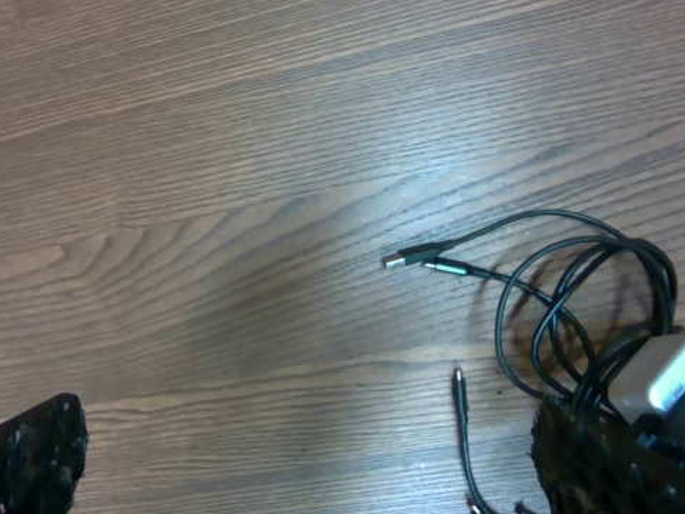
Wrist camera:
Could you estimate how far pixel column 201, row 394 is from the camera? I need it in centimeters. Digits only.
33.6
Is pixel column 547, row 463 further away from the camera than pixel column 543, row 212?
No
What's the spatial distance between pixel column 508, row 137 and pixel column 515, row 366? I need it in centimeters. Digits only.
15.8
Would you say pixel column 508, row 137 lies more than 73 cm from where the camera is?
No
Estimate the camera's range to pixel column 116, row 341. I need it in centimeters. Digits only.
33.7
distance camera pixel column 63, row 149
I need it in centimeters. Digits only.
33.5
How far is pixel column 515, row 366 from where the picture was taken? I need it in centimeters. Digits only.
32.9
